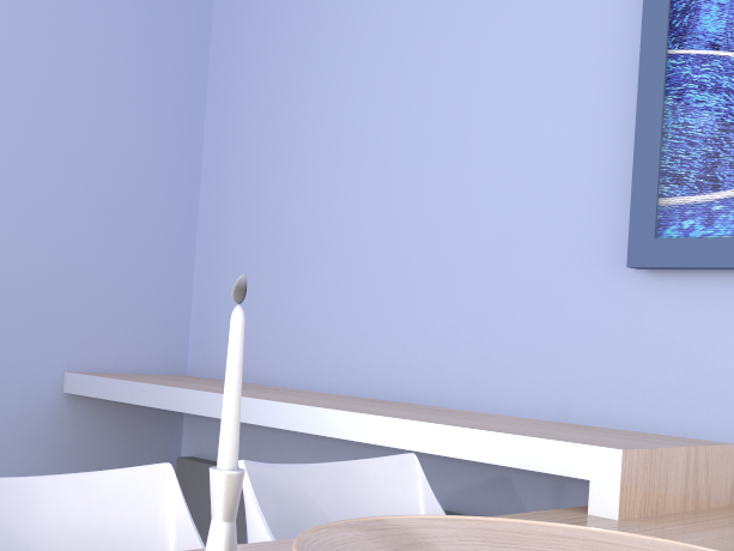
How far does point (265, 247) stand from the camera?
127 inches

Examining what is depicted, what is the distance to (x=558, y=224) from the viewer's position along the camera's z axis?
2544 millimetres

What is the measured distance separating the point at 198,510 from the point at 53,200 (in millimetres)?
1039

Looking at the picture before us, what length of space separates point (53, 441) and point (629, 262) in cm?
174

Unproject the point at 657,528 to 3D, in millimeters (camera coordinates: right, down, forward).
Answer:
(485, 424, 1807)

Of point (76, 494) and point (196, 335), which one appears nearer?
point (76, 494)

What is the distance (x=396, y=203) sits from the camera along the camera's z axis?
9.48ft

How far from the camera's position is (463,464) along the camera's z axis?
8.74 ft

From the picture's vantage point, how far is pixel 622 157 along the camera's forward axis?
2.45 m

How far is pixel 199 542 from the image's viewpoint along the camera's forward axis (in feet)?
5.01

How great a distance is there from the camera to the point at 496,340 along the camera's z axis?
263 centimetres

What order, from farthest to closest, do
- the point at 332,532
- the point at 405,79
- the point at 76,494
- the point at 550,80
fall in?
the point at 405,79 > the point at 550,80 > the point at 76,494 > the point at 332,532

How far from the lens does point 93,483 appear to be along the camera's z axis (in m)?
1.53

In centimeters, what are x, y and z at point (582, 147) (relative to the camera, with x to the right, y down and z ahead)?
(50, -29, 252)

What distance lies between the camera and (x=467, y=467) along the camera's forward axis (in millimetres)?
2655

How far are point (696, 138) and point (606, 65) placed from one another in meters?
0.34

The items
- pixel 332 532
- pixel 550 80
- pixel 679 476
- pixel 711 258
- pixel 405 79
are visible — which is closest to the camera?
pixel 332 532

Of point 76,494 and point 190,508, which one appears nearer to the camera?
point 76,494

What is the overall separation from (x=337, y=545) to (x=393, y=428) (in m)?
1.15

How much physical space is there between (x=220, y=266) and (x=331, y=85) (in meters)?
0.69

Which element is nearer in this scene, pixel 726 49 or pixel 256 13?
pixel 726 49

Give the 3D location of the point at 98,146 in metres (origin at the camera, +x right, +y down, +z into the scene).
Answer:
(-0.82, -0.39, 3.19)

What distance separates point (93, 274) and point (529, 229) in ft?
4.45
